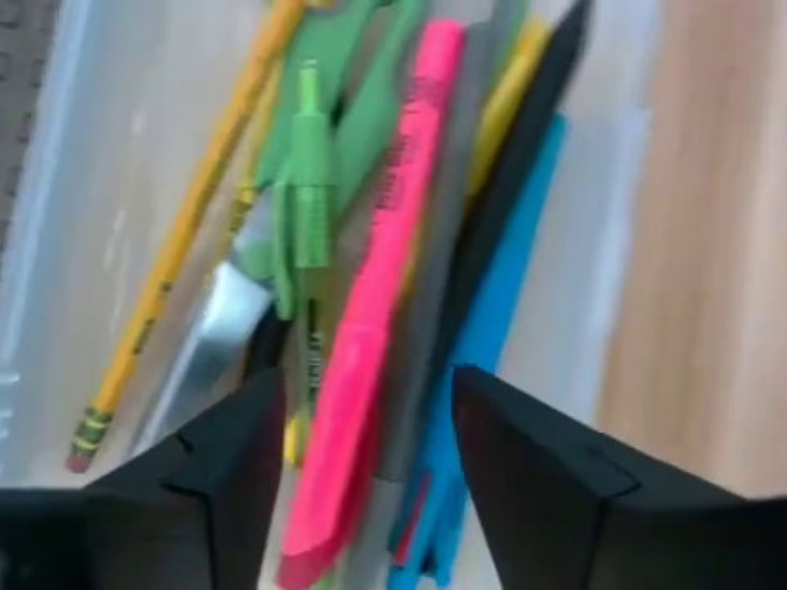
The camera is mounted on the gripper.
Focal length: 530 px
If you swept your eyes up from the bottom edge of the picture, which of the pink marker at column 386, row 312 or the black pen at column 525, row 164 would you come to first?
The pink marker.

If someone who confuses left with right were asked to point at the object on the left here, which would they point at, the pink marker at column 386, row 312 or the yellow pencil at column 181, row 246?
The pink marker.

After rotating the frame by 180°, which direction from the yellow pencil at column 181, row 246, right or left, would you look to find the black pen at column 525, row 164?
Left.

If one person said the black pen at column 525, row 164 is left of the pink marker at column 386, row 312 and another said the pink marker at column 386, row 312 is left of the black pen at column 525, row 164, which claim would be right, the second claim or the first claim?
The second claim.

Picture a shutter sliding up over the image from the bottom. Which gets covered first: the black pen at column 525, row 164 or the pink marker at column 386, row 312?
The pink marker.

